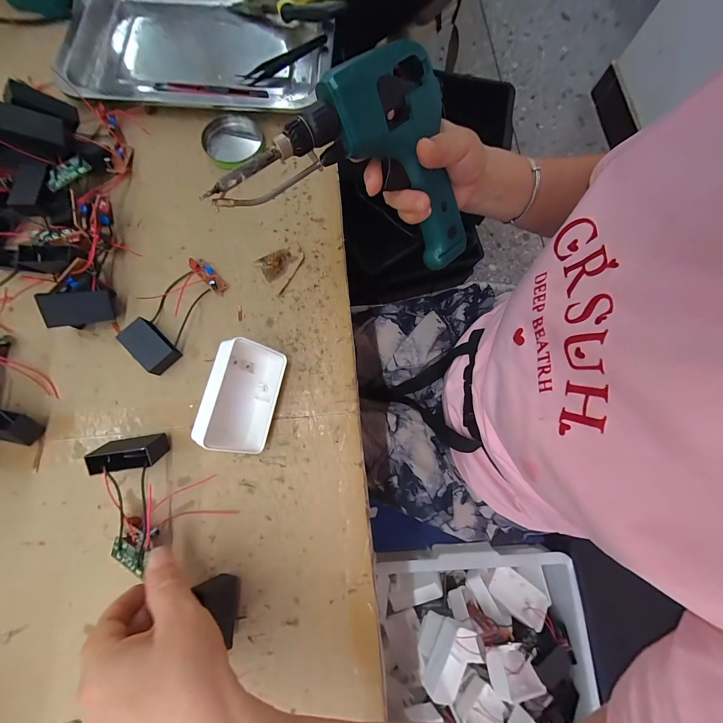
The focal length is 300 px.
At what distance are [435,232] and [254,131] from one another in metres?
0.261

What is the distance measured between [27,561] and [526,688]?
0.608 meters

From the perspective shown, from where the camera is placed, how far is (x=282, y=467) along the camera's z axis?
274 millimetres

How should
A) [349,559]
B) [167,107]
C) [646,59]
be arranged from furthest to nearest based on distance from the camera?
[646,59], [167,107], [349,559]

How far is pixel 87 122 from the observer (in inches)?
13.53

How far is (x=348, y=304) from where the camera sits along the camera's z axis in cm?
31.2

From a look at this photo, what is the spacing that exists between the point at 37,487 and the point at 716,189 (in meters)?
0.529

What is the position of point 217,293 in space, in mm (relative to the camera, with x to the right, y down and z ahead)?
(-145, -68, 306)

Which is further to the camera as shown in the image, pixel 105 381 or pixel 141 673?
pixel 105 381

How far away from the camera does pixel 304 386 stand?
29.1 cm

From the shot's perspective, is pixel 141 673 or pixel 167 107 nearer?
pixel 141 673

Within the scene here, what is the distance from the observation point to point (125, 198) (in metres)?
0.326

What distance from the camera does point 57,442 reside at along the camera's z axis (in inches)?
10.75

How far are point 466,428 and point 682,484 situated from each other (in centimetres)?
23.7

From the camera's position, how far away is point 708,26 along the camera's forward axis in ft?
3.257

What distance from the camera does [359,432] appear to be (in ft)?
0.932

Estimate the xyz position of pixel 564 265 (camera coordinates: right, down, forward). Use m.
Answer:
(0.157, -0.074, 0.235)

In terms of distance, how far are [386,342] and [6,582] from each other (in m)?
0.459

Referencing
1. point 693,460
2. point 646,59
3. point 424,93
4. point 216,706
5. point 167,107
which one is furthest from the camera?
point 646,59

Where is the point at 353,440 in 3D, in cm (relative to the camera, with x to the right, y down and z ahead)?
(-0.8, 7.3, 28.1)

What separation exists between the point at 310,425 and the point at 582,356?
0.718 ft

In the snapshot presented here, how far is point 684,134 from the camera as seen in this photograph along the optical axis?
191mm

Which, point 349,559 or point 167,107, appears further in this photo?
point 167,107
